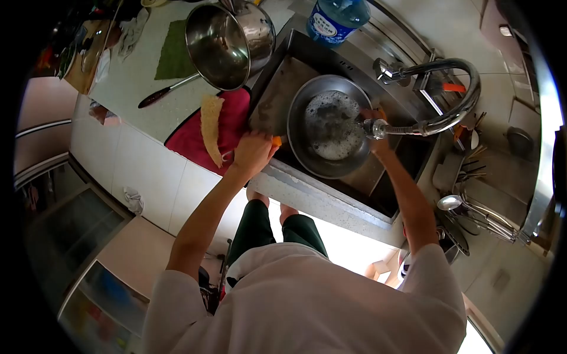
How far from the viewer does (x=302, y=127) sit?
2.024 feet

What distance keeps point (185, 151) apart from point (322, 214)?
1.470 feet

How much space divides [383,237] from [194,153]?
0.718 metres

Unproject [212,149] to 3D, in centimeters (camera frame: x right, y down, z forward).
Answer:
(-19.5, -5.6, 42.2)

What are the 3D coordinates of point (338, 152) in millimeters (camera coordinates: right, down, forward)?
(180, -72, 665)

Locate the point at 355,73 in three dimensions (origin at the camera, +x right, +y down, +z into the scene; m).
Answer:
(0.206, -0.314, 0.495)

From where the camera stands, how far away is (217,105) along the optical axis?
15.05 inches

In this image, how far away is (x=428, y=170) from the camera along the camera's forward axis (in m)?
0.570

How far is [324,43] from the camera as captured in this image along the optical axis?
421mm

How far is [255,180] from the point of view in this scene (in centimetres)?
50.0

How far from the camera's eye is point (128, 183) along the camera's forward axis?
3.712 ft

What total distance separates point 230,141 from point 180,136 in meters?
0.145

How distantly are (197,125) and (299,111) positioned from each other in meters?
0.328

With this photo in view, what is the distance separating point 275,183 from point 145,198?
144.4 centimetres

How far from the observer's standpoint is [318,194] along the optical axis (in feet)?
1.752

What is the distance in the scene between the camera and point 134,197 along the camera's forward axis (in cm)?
117.7

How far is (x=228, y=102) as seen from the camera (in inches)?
16.80
